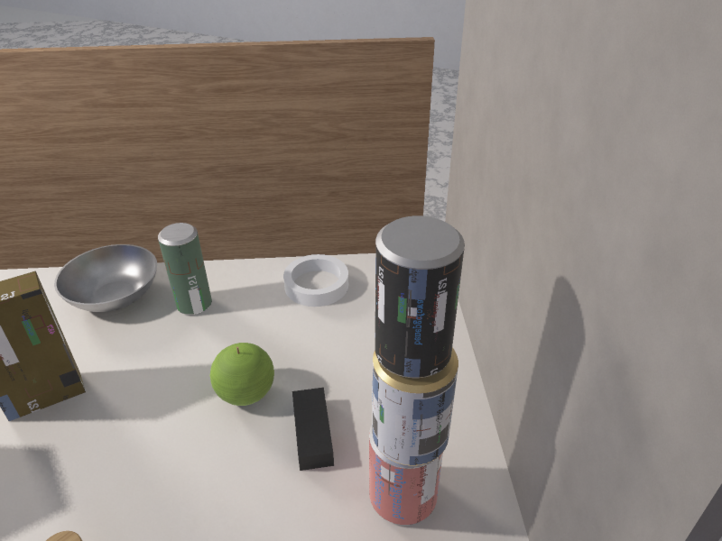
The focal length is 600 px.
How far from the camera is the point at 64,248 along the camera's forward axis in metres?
1.348

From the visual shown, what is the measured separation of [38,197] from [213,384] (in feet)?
2.612

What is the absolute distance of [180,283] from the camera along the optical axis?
84.4 cm

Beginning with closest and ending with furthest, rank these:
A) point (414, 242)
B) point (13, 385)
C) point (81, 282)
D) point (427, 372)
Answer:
point (414, 242), point (427, 372), point (13, 385), point (81, 282)

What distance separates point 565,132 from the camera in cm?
47.0

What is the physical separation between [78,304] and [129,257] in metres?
0.137

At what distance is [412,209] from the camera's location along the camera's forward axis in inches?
52.85

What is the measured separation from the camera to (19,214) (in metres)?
1.287

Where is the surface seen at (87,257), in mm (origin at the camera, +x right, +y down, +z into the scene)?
(-430, -21, 938)

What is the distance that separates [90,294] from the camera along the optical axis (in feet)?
3.015

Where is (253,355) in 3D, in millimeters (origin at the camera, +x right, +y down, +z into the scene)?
(-131, 103, 724)

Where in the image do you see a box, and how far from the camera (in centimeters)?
[32,351], 70.0 centimeters

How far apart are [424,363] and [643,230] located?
0.197 metres

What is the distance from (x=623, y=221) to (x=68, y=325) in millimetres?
779

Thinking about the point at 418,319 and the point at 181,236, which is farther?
the point at 181,236

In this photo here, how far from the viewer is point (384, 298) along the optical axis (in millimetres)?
455

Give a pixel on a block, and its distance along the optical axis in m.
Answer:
(312, 429), 0.692 m

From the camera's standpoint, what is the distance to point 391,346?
47.7cm

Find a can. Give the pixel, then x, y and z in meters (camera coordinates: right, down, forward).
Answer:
[412,413], at (0.044, 0.121, 0.505)

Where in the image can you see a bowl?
(106, 278)

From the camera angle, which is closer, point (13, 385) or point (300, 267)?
point (13, 385)
